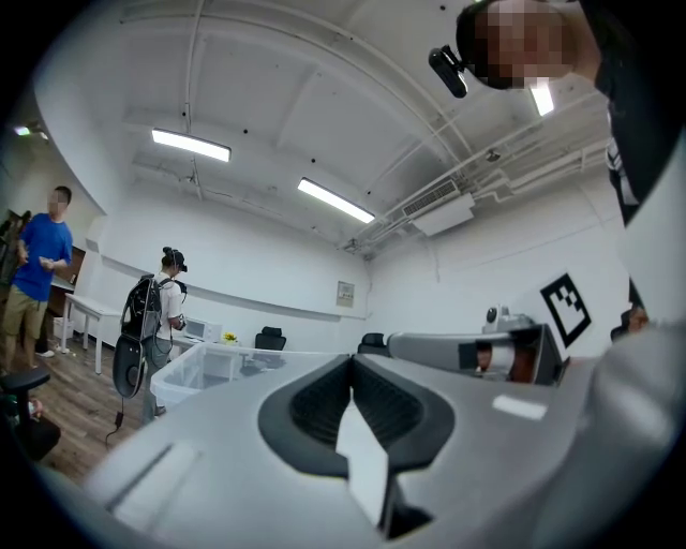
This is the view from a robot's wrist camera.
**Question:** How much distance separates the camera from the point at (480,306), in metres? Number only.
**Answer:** 1.860

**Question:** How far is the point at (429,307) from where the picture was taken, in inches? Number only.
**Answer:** 98.5

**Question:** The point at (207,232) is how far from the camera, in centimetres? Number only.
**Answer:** 224.4

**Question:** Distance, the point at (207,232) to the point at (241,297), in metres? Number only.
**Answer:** 1.305

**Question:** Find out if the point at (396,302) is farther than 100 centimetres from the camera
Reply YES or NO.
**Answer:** YES

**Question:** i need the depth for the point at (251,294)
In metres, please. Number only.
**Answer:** 2.491

